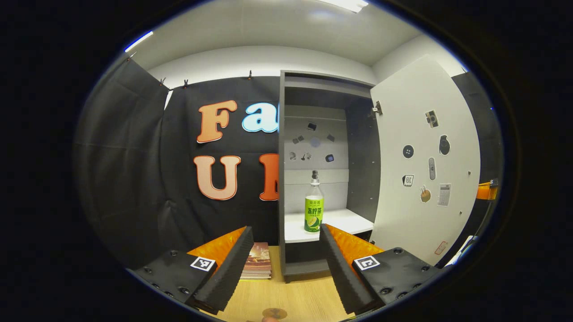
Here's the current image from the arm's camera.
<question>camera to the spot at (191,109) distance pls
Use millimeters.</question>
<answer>About 830 mm.</answer>
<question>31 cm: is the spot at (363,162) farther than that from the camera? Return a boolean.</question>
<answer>True</answer>
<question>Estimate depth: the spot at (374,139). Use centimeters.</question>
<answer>About 49.7 cm.</answer>
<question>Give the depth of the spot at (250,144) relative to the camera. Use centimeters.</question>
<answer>About 86.4 cm.</answer>
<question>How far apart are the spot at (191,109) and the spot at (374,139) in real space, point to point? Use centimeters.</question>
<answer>About 116.2 cm.</answer>
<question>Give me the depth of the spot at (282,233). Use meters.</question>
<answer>About 0.391 m.</answer>
